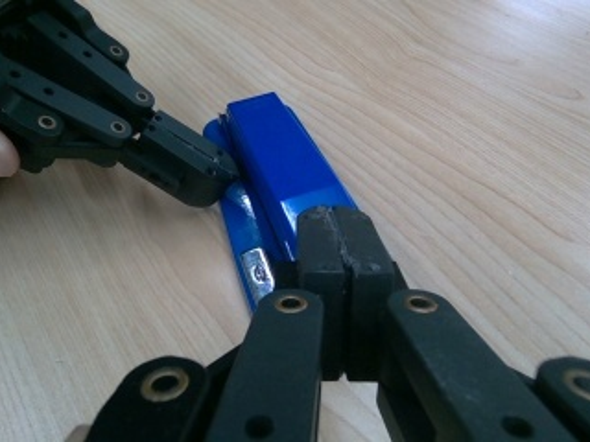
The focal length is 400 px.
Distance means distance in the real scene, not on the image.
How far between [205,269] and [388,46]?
7.39 inches

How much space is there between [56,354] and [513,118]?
0.797 feet

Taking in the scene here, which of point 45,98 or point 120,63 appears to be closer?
point 45,98

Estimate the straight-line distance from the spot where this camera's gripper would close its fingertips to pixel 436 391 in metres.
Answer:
0.06

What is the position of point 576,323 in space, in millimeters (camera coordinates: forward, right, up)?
(151, 107, -39)

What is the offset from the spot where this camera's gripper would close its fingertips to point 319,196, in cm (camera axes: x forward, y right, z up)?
(2.7, -0.1, 1.5)

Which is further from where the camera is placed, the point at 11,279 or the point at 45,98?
the point at 11,279

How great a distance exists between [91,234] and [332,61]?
0.17 m

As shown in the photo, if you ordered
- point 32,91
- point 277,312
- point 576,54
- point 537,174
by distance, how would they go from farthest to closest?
point 576,54
point 537,174
point 32,91
point 277,312

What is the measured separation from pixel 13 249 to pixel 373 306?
0.17 metres

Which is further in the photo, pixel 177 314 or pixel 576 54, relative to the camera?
pixel 576 54

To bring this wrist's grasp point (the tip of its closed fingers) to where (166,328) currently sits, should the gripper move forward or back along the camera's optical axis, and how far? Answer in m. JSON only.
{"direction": "forward", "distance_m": 0.041}

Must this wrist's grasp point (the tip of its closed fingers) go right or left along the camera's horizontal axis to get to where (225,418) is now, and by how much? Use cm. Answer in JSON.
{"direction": "left", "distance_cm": 1.8}

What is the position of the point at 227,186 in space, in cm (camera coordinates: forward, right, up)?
(16.9, -2.8, 1.4)

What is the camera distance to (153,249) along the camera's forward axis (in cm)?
17.4

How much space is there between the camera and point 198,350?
14.8cm

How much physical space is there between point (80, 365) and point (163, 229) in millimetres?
63

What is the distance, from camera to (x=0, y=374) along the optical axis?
0.14 m

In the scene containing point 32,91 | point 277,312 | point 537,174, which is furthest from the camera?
point 537,174

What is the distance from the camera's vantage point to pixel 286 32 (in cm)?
26.9

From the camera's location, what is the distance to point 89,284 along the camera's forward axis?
0.17 m

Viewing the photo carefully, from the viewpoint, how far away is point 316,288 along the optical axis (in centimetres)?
7.6

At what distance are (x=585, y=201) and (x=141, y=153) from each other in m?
0.20

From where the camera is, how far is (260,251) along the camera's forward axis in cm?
15.6

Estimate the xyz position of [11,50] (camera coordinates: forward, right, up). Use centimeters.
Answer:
(14.4, -10.2, 6.1)

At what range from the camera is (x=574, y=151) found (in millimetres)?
201

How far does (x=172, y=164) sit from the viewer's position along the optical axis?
15.6cm
